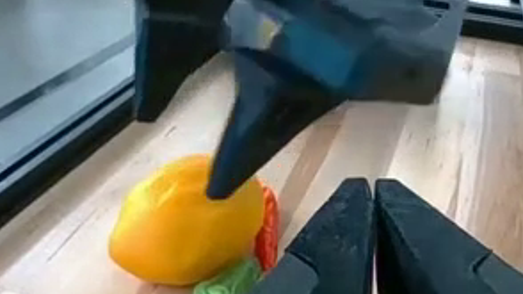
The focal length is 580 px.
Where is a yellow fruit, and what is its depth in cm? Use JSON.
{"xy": [184, 234], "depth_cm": 25.5}
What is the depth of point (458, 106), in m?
0.481
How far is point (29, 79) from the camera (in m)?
2.398
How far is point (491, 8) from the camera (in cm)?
67.4
